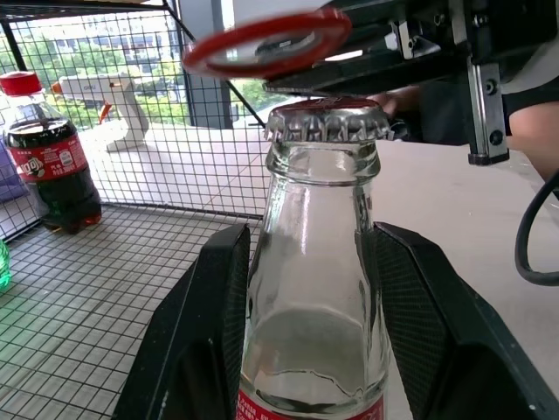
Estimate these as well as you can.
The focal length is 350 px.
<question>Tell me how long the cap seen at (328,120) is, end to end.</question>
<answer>Roughly 3.1 cm.</answer>
